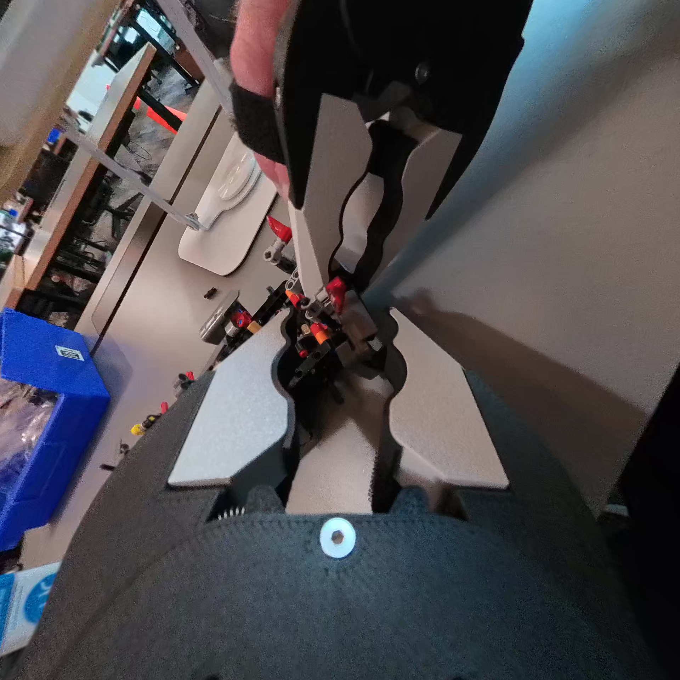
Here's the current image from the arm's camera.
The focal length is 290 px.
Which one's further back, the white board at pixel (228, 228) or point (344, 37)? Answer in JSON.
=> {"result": "white board at pixel (228, 228)"}
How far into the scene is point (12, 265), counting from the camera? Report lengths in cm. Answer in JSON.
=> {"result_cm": 154.0}
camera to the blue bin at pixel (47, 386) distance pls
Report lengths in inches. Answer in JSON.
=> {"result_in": 12.5}
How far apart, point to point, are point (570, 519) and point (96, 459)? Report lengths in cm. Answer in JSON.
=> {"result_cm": 46.4}
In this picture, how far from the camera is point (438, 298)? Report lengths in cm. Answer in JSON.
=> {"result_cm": 16.3}
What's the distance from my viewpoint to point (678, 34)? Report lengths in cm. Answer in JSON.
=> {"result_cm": 13.3}
